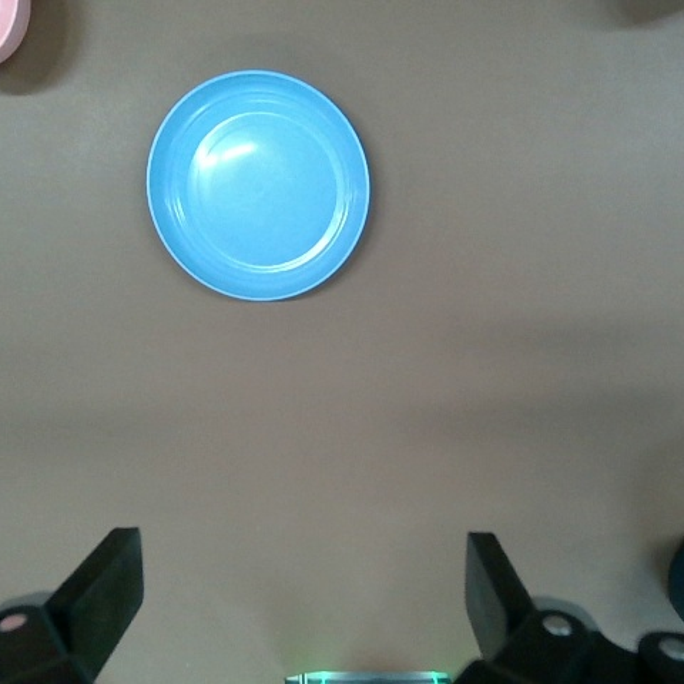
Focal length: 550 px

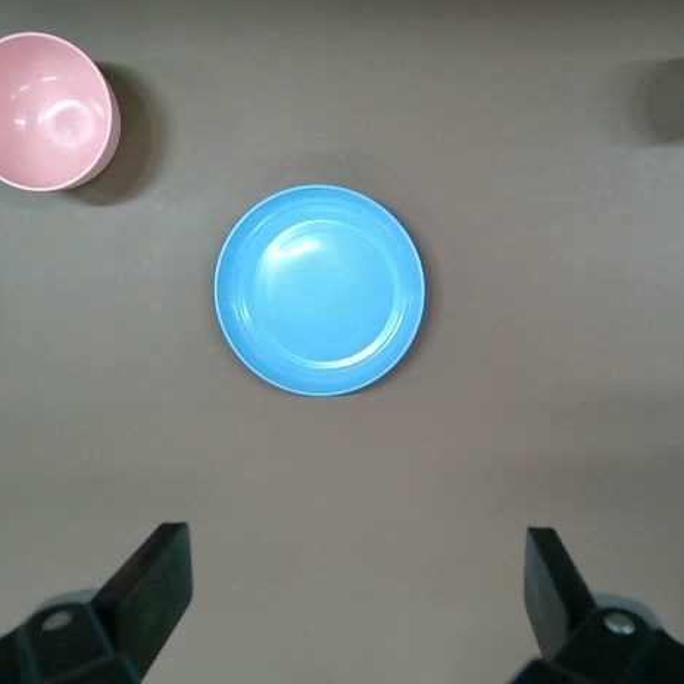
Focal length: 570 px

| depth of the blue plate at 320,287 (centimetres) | 55.1 |
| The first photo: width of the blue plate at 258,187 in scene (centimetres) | 20.0 |
